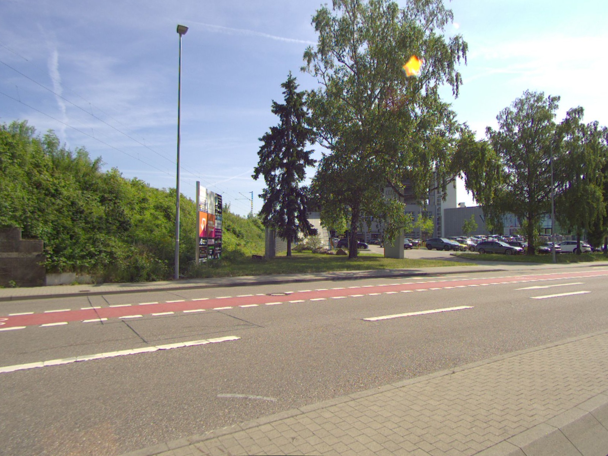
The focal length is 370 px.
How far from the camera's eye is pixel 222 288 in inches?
495

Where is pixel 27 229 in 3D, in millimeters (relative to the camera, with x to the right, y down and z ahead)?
(-9994, 46, 12946)

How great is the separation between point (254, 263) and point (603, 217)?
3828cm

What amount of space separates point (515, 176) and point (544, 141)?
3.58 meters

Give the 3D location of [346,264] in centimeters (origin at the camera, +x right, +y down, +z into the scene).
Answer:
(243, 206, 2195)

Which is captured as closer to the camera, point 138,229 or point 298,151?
point 138,229

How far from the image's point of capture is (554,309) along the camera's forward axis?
8.39 metres

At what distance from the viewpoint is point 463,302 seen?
945 centimetres

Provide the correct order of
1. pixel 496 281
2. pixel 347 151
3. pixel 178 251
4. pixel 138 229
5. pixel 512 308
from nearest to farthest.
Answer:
pixel 512 308 → pixel 496 281 → pixel 178 251 → pixel 138 229 → pixel 347 151

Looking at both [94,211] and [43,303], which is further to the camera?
[94,211]

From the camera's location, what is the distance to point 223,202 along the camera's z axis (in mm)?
61759

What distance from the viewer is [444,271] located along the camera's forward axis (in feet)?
66.8

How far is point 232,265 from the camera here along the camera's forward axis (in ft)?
63.4

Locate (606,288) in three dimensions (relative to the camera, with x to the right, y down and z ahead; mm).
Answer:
(9353, 1803, 12159)

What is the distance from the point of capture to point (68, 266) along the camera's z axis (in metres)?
13.3

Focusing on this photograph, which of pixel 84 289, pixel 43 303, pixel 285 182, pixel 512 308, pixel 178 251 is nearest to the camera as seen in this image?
pixel 512 308

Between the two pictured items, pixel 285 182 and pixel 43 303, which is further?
pixel 285 182

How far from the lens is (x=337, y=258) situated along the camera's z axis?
2579cm

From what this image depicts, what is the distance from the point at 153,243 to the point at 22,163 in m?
6.72

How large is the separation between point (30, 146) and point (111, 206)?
16.4 feet

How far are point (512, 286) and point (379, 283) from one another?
4.35 metres

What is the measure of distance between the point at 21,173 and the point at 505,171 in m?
39.0

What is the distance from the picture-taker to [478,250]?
39.0 m
